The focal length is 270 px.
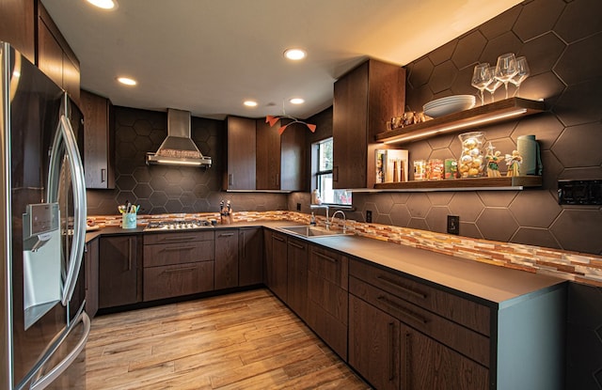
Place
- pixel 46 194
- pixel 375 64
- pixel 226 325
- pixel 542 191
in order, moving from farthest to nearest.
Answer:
pixel 226 325
pixel 375 64
pixel 542 191
pixel 46 194

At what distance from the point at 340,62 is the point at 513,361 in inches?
84.9

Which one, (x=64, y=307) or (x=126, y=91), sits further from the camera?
(x=126, y=91)

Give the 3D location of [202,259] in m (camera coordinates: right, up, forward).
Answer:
(-1.19, -0.78, 3.25)

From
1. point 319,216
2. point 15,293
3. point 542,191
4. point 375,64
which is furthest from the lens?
point 319,216

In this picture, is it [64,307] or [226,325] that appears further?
[226,325]

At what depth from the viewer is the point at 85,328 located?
1.31 m

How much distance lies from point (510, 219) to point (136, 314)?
3434mm

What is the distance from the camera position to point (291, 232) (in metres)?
2.89

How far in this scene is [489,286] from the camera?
1228mm

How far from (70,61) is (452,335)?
3014 millimetres

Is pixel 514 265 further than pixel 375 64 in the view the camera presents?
No

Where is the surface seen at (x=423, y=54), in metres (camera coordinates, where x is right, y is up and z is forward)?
(0.96, 1.09, 2.09)

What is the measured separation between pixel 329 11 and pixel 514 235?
1.68 metres

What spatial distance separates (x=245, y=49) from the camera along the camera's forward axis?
2.02 m

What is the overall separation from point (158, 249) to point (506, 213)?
126 inches

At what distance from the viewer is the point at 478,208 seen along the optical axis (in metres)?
1.71

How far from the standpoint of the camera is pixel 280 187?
3875mm

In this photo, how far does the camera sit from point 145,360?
2076 mm

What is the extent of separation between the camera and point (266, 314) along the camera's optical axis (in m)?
2.86

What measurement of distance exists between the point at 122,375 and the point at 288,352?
1.19 m

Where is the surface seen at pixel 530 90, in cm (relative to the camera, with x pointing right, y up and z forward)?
(127, 58, 148)

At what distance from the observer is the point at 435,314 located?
1285 millimetres
